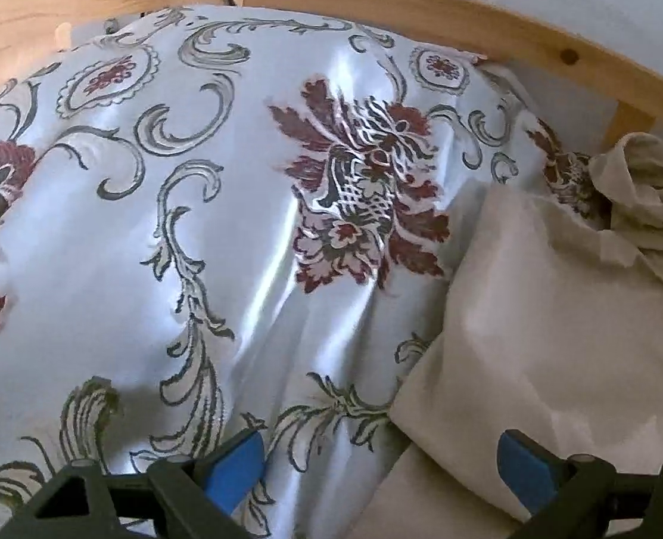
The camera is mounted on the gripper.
(1) Could you estimate how far the spot at (x=501, y=316) is from the camera? (Unit: centimetres)
Solution: 25.2
(2) Now determine: the spot at (x=523, y=139) or the spot at (x=193, y=19), which is farther from the camera?
Solution: spot at (x=523, y=139)
(3) What's the depth to the spot at (x=97, y=77)? (Unit: centimetres)
Solution: 24.8
(4) Compared to the spot at (x=420, y=502), how much farther from the lens is the spot at (x=217, y=60)? (Unit: centimetres)
Solution: 10.9
(5) Estimate the camera's range to the spot at (x=535, y=117). (Unit: centimetres)
Solution: 43.6
